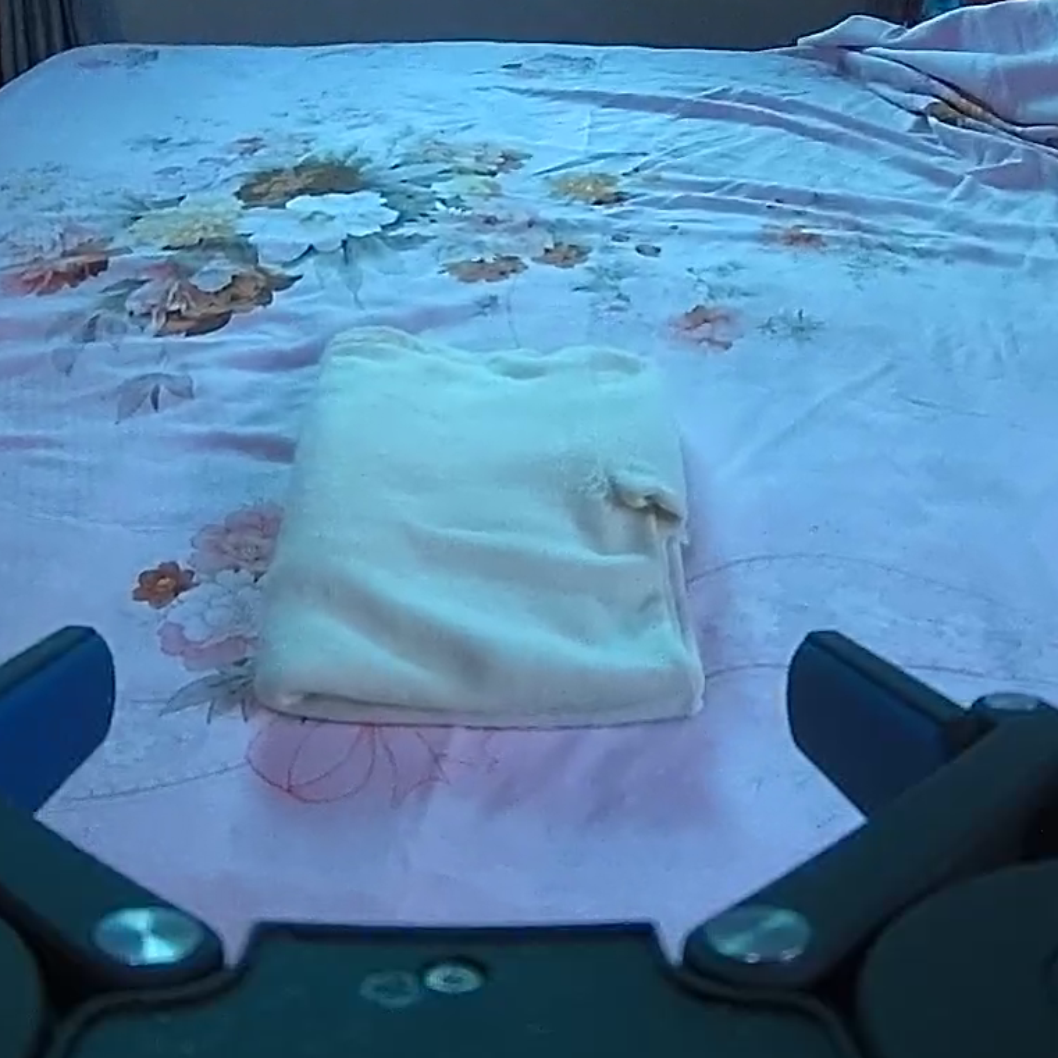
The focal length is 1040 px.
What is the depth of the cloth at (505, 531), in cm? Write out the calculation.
True span ≈ 18.8 cm
Edges: (283, 520), (681, 540)
Apparent span = √((681 - 283)² + (540 - 520)²) = 399 px
Distance = focal length · true span / apparent span = 1040 · 18.8 / 399 = 49.0 cm
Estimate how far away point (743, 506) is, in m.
0.526
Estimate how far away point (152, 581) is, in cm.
48.7
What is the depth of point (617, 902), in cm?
33.1
